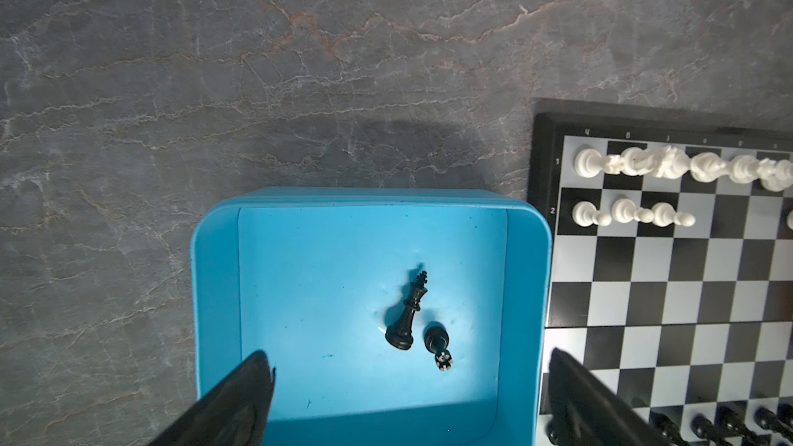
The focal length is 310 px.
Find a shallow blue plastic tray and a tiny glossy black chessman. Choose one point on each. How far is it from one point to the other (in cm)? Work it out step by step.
Shallow blue plastic tray: at (306, 260), depth ~ 20.5 cm
Tiny glossy black chessman: at (397, 334), depth ~ 20.4 cm
Difference across the image ~ 7.7 cm
Depth difference = 20.5 - 20.4 = 0.1 cm
Distance = sqrt(difference across the image**2 + depth difference**2) = sqrt(7.7**2 + 0.1**2) = 7.7 cm
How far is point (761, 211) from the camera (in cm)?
23.6
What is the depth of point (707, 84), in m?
0.237
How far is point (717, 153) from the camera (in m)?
0.226
